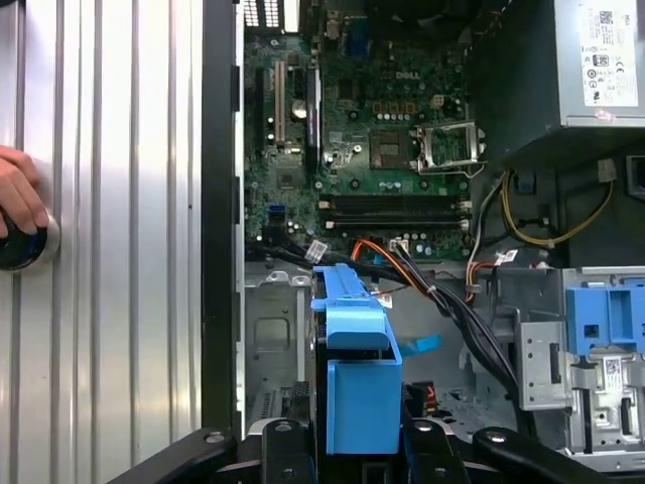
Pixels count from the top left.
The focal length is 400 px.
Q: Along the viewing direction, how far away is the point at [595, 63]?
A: 0.298 meters
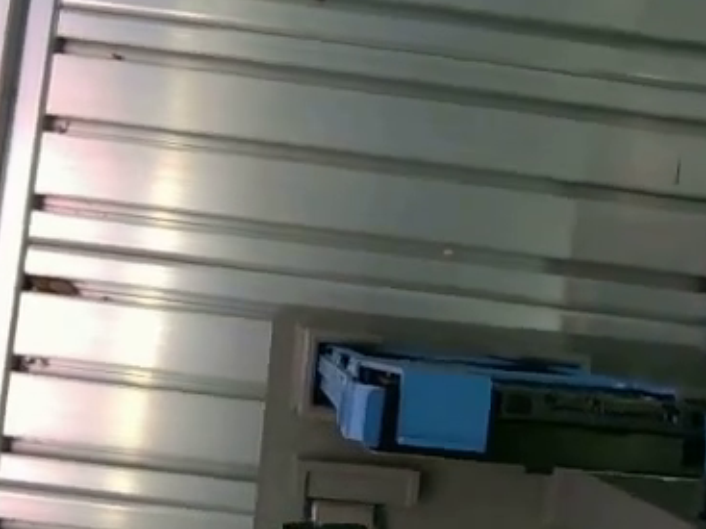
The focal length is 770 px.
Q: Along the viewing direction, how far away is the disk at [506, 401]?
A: 0.230 meters
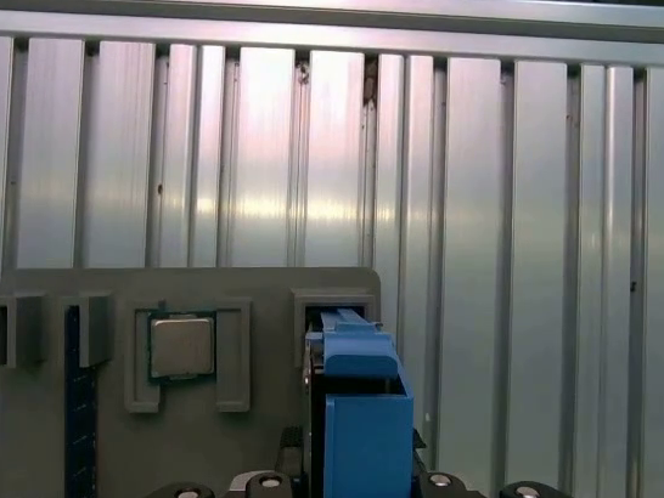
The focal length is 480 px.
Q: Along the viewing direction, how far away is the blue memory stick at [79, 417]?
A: 0.235 meters
